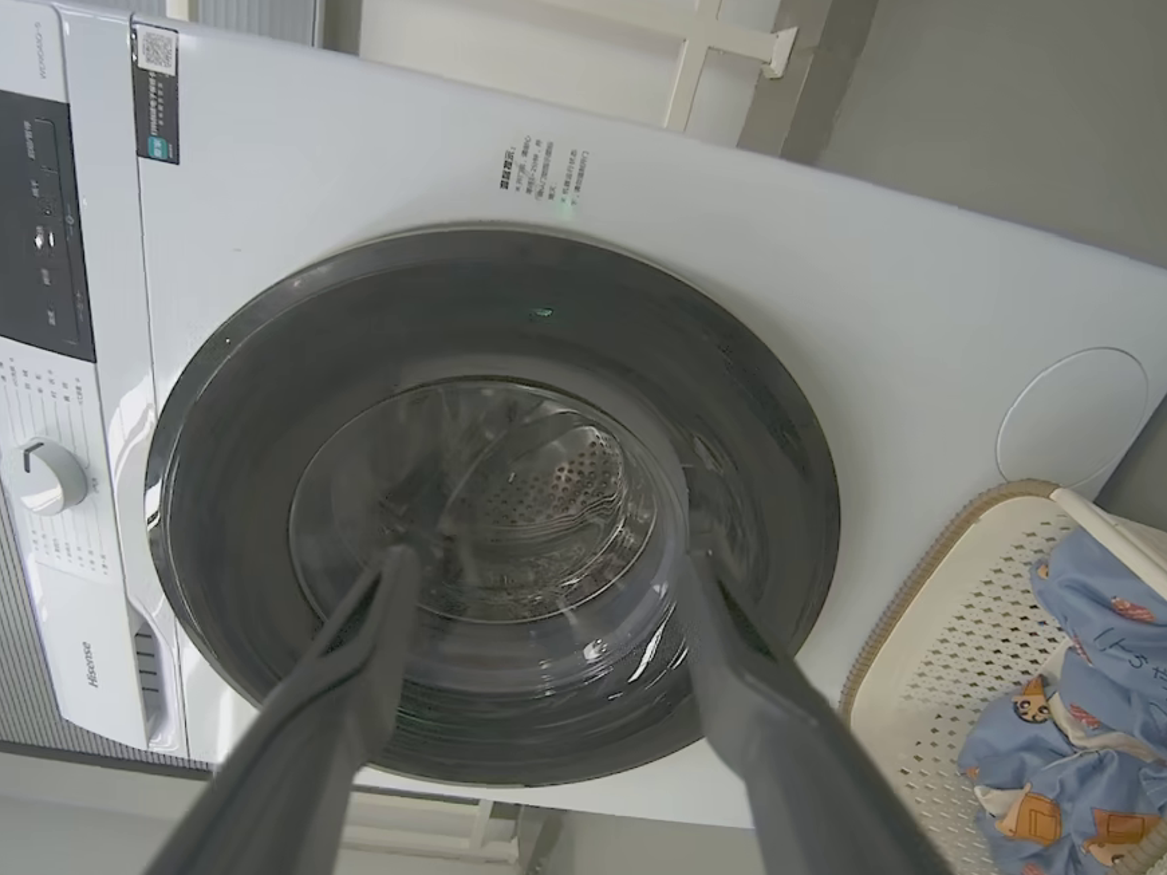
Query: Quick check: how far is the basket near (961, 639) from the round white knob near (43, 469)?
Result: 663 millimeters
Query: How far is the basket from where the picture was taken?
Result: 497 millimeters
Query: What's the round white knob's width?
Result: 48 millimeters
